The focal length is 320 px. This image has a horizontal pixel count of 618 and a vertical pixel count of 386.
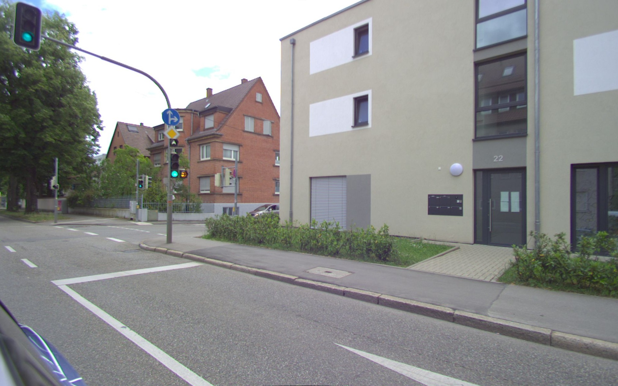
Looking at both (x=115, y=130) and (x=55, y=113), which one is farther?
(x=115, y=130)

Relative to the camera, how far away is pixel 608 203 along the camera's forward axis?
840cm

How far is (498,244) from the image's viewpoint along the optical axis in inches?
388

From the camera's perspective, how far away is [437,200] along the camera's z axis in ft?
36.4

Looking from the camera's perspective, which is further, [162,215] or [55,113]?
[55,113]

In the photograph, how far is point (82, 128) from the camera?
92.4ft

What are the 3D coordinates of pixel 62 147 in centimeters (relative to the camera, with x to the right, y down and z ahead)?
(-2344, -417, 3122)

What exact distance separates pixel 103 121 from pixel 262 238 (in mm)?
25357

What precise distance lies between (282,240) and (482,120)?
826 centimetres

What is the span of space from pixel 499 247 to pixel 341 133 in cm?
720

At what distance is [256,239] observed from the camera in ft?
34.7

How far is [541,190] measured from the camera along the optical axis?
909 cm

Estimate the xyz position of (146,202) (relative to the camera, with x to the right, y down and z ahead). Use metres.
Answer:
(-11.36, 0.74, 23.19)

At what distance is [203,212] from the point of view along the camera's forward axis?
28.3 metres

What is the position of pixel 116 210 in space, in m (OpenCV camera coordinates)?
(-14.82, 1.44, 25.36)

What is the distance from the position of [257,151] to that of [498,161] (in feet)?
77.7

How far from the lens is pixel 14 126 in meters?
24.1

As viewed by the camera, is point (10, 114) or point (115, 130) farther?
point (115, 130)

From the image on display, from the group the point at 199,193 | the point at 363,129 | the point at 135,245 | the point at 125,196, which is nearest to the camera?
the point at 135,245

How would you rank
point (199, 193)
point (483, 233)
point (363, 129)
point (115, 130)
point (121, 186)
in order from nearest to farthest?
point (483, 233) < point (363, 129) < point (199, 193) < point (121, 186) < point (115, 130)

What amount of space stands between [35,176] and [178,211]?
50.2 feet

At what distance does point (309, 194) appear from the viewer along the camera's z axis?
15.0 metres

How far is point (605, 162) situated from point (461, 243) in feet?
13.6
